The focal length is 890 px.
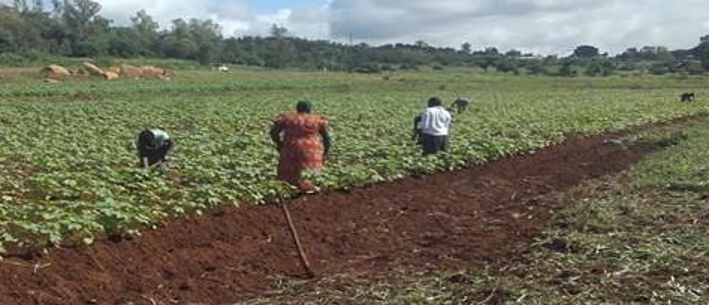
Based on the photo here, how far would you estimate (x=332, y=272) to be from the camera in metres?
9.21

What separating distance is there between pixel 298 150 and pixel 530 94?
156 ft

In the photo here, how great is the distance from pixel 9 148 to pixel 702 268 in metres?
15.2

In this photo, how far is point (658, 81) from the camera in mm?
83129

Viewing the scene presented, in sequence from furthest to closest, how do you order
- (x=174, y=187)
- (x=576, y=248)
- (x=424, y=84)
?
(x=424, y=84)
(x=174, y=187)
(x=576, y=248)

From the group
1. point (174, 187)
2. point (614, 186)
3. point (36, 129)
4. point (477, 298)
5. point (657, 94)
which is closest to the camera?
point (477, 298)

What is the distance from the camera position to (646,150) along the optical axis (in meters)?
23.5

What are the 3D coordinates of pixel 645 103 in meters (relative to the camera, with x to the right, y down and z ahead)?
(14.31, -2.43, 46.32)

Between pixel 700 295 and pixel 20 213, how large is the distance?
23.2 feet

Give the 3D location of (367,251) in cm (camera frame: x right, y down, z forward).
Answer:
(13, 116, 1040)

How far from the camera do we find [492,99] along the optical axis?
50.0 m

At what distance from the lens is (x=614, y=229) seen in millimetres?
10920

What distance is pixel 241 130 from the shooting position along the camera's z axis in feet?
90.6

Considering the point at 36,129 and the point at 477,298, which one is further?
the point at 36,129

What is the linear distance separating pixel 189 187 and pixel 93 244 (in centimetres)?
335

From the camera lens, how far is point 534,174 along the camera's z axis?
18.5 meters

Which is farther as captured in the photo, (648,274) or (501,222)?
(501,222)

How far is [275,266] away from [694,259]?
4138 mm

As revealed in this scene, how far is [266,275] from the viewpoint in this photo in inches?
357

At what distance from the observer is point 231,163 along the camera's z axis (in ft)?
53.1

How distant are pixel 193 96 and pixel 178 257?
42.5m

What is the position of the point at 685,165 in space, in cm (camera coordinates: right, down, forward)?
(626, 24, 1789)
